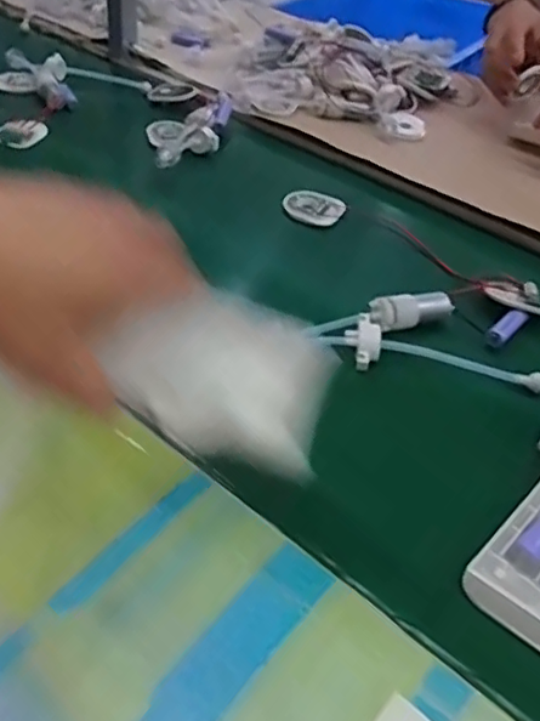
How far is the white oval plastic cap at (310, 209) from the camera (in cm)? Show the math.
Endpoints: (282, 200), (342, 218)
Real span ≈ 6.2 cm
Span in pixels = √((342 - 282)² + (218 - 200)²) = 63 px
Focal length ≈ 690 px
Distance = focal length · real span / span in pixels = 690 · 6.2 / 63 = 67.9 cm
